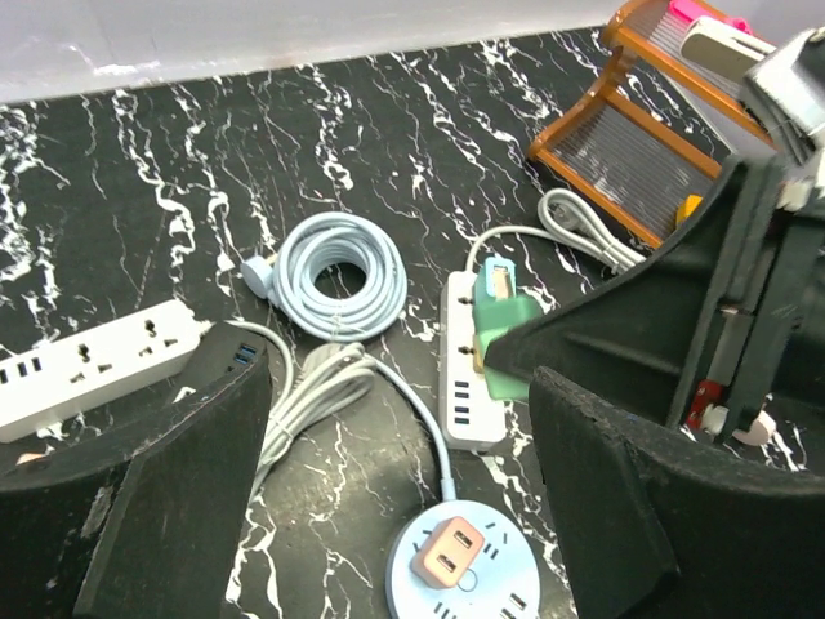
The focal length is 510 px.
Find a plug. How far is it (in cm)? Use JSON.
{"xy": [447, 553], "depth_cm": 31.6}
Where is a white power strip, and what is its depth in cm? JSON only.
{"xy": [61, 379], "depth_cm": 36.7}
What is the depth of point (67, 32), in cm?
51.0
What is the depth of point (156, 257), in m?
0.46
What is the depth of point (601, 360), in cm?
19.8
